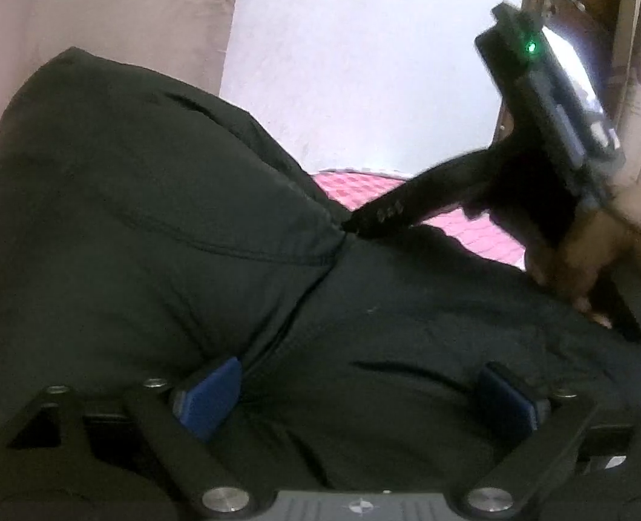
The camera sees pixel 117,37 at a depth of 383 mm.
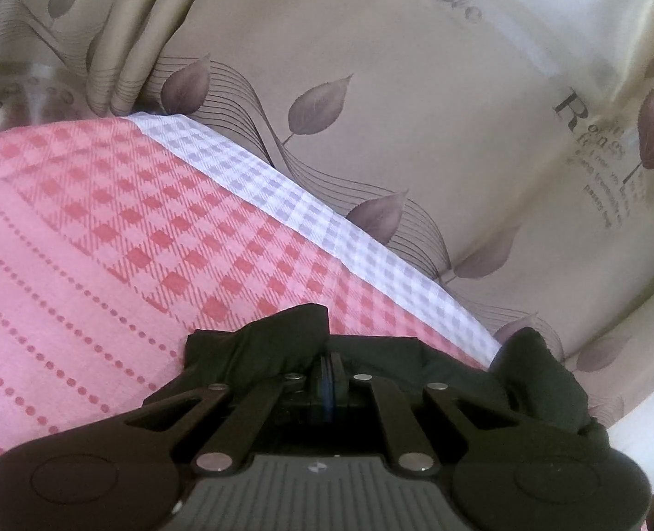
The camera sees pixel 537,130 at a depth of 312 mm.
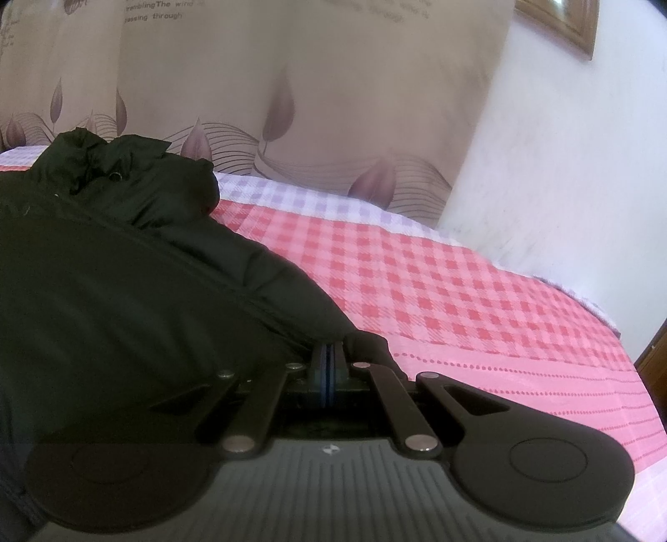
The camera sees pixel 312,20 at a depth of 233 mm.
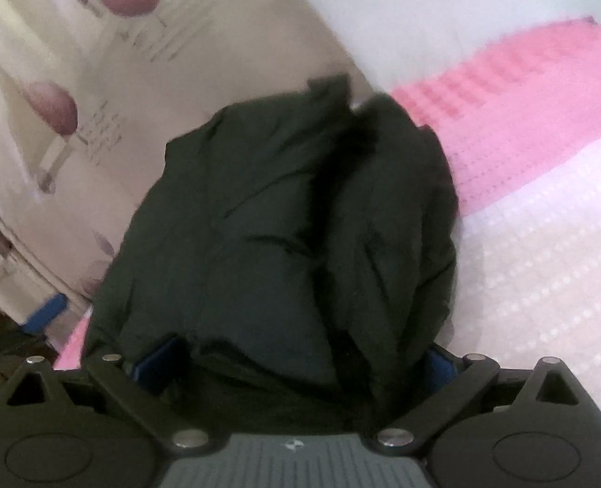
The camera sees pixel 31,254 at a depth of 797 mm.
